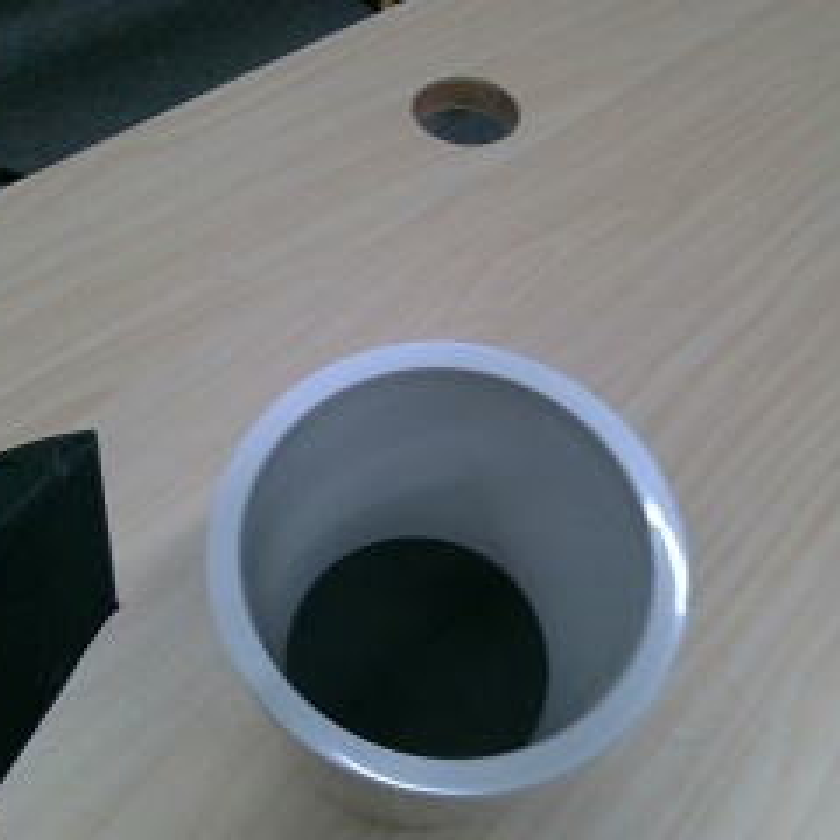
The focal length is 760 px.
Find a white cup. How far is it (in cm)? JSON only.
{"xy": [442, 442], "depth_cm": 18.3}
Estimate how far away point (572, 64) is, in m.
0.377
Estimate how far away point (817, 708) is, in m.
0.218
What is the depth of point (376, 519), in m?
0.213
